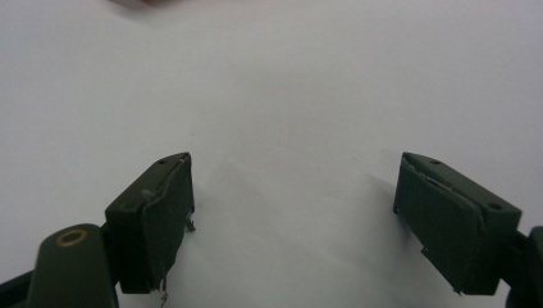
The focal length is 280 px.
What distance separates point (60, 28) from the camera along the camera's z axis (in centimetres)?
15.7

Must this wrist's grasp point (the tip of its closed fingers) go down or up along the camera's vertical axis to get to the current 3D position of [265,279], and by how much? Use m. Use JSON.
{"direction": "down", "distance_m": 0.038}

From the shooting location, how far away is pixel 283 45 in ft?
0.502

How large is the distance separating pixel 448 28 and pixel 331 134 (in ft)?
0.345

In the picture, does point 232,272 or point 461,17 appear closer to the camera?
point 232,272

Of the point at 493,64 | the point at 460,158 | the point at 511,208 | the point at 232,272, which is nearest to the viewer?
the point at 511,208

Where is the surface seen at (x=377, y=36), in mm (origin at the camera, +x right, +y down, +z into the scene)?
(60, -67, 158)

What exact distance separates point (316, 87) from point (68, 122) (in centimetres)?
11.8

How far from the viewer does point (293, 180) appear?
116 mm

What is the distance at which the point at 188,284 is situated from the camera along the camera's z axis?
97 mm

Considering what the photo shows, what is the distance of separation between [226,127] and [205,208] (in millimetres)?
38

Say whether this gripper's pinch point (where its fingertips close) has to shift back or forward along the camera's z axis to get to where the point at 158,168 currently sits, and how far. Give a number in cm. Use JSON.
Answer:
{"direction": "back", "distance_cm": 3.2}

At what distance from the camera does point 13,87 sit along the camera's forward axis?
0.446ft

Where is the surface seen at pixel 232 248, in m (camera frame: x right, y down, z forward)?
(-0.014, 0.035, 0.103)

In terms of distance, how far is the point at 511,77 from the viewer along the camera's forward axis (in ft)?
0.470

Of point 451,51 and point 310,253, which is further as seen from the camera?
point 451,51

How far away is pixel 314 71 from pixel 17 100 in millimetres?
146

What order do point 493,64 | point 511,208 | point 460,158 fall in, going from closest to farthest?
point 511,208, point 460,158, point 493,64

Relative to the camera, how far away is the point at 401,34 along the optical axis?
0.520 ft

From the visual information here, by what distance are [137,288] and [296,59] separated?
12.5cm

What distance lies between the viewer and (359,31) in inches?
6.29

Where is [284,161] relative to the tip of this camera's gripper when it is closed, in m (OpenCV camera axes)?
(-0.003, -0.003, 0.007)

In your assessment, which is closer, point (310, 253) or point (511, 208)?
point (511, 208)

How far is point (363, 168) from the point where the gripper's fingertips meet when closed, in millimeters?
31

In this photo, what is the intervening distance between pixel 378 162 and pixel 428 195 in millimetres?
44

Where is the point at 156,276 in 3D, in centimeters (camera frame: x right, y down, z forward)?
(-2.7, 2.9, 6.7)

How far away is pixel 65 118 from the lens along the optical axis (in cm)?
12.8
